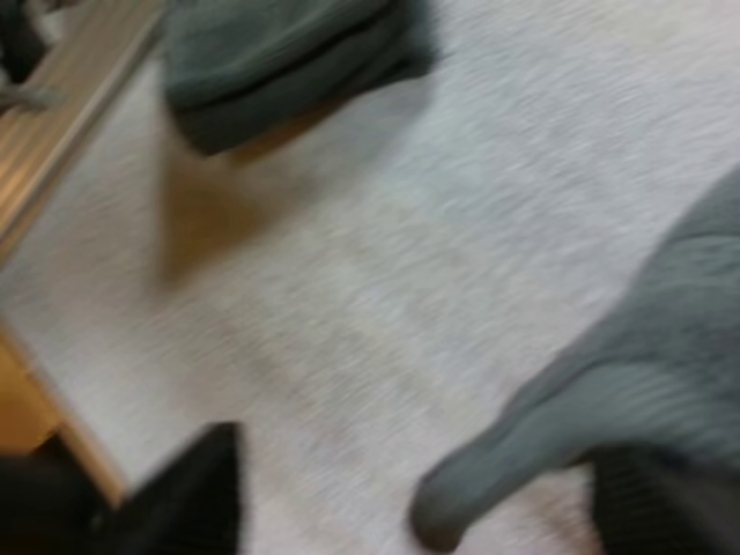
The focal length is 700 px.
Report the depth value at the spot at pixel [605, 193]. (Unit: cm)
Answer:
approximately 32.2 centimeters
How far does the camera sit from the spot at pixel [445, 417]? (Unit: cm)
Answer:
approximately 32.8 centimeters
Where along the depth axis is the spot at pixel [242, 195], counting from the camera? (Unit: cm)
Answer:
approximately 42.1 centimeters
